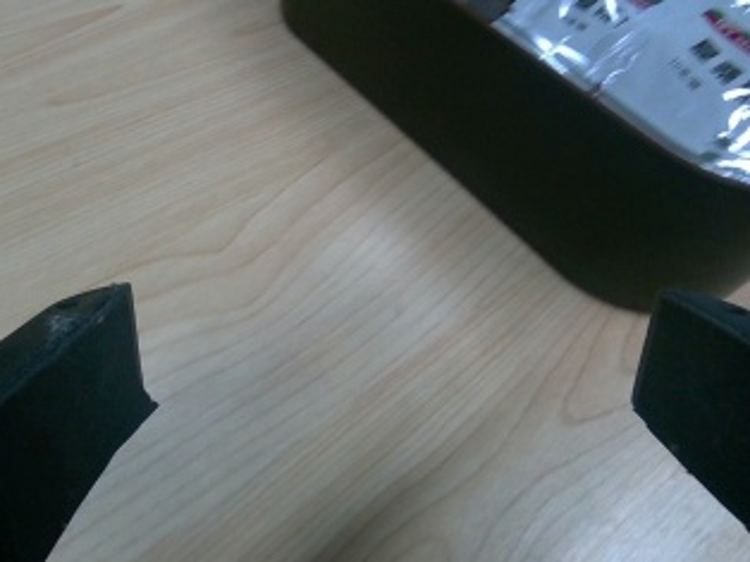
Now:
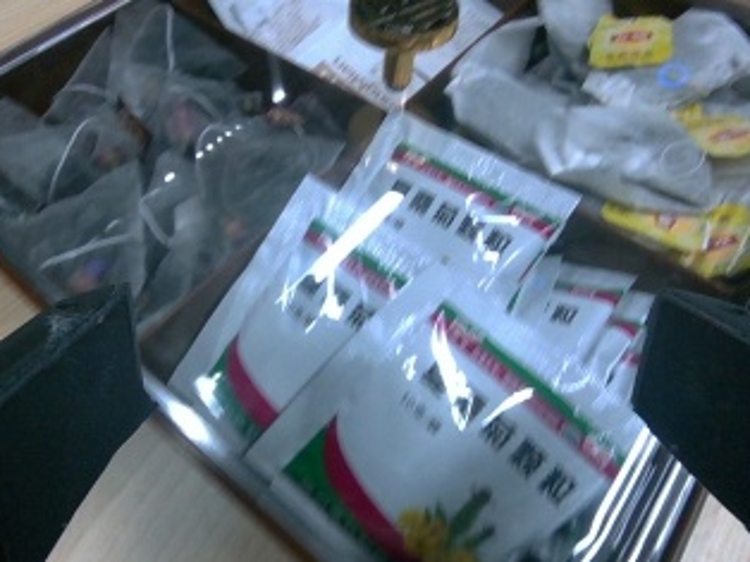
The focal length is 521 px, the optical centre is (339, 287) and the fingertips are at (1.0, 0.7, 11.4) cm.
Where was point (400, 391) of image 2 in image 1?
[671, 55]
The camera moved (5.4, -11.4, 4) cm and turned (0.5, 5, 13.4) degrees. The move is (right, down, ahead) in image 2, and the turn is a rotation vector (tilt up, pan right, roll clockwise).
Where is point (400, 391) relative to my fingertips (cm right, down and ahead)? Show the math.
In image 1: (671, 55)
Lens distortion: small
Without the rotation = (671, 55) rotated by (-0.5, -5, -13.4) degrees = (552, 9)
Parallax in y = 9 − 391 = -382 px
Pixels from centre = 9 − 287 = -278 px
Depth = (focal length × move down − pixels from centre × move ahead) ÷ parallax = (521 × (-11.4) − (-278) × 4) ÷ (-382) = (-5939.4 − (-1112)) ÷ (-382) = -4827.4 ÷ (-382) = 12.6 cm
Right of the camera = (x − centre x) × depth ÷ focal length = (400 − 339) × 12.6 ÷ 521 = 1.5 cm
Down from the camera = (y − centre y) × depth ÷ focal length = (391 − 287) × 12.6 ÷ 521 = 2.5 cm
Offset = (right, down, depth) − fingertips = (1.5, 2.5, 12.6) − (1.0, 0.7, 11.4) = (0.5, 1.8, 1.2) cm
Would closing now pinch that exact spot? no
